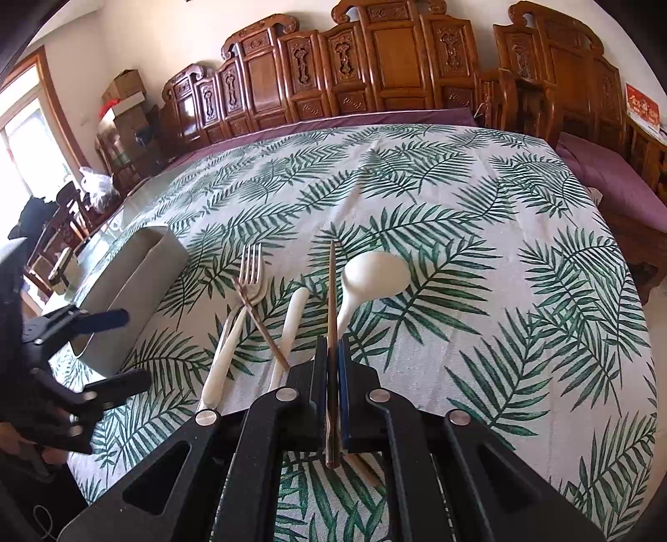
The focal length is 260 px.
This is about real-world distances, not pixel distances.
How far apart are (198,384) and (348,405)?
6.53 inches

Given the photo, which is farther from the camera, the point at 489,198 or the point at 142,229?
the point at 142,229

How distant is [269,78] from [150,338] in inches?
54.93

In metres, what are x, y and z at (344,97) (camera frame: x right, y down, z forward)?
(0.057, -0.863, 0.979)

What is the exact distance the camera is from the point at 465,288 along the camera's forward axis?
18.6 cm

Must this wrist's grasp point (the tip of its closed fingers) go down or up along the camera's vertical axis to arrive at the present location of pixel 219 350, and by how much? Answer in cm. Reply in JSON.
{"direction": "down", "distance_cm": 2.2}

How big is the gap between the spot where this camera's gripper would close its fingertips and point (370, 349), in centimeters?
5.4

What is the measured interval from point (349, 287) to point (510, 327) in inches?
5.00

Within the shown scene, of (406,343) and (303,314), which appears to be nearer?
(406,343)

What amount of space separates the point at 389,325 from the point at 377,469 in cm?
10.2

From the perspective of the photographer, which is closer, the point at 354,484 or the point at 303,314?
the point at 354,484

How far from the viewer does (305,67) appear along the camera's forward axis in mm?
932

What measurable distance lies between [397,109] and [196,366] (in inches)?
46.69

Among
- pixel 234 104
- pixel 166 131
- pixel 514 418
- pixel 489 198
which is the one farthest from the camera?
pixel 166 131

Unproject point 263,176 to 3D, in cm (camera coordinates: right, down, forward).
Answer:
(-12.4, -18.9, 42.4)

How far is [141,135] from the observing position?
4.082 ft

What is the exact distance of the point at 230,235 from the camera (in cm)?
31.7

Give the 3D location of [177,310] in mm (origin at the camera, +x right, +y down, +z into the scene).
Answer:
(-173, 32, 250)

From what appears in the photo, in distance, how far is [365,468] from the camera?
0.12 metres

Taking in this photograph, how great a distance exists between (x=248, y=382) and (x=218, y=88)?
1.72m

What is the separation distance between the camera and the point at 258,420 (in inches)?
2.64

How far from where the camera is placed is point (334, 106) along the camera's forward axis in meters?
1.02

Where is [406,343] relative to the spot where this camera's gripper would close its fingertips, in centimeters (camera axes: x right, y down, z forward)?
(5.1, 0.7, 4.2)

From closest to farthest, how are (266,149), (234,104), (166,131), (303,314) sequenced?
(303,314) < (266,149) < (234,104) < (166,131)

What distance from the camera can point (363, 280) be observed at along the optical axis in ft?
0.61

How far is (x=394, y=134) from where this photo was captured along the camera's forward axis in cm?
42.5

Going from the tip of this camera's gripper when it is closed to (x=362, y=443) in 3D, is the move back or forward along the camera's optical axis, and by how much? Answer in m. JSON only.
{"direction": "back", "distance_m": 0.063}
